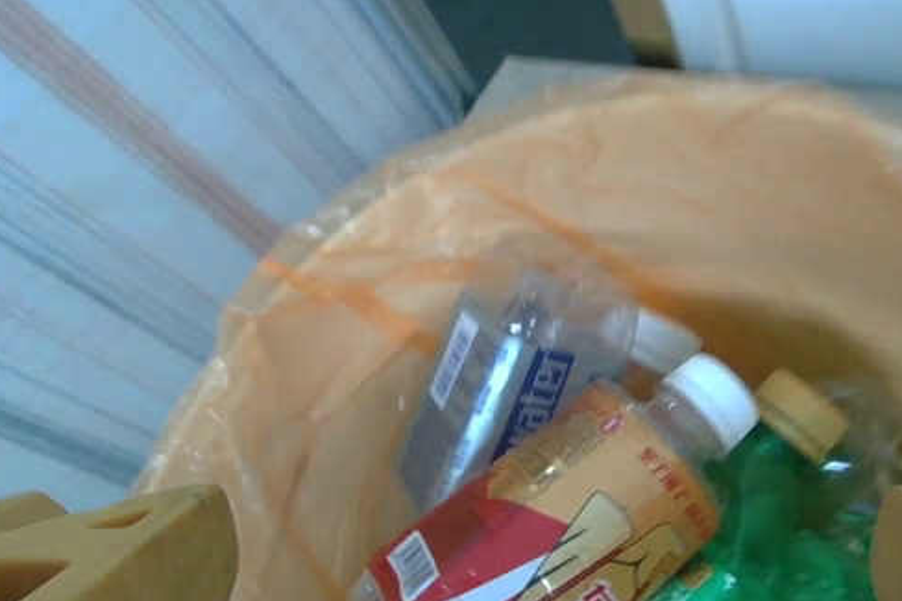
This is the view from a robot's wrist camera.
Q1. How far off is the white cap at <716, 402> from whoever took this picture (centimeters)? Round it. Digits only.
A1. 23

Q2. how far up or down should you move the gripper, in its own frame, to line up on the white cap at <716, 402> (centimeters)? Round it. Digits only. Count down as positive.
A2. 7

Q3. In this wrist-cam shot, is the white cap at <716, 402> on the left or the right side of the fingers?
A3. right

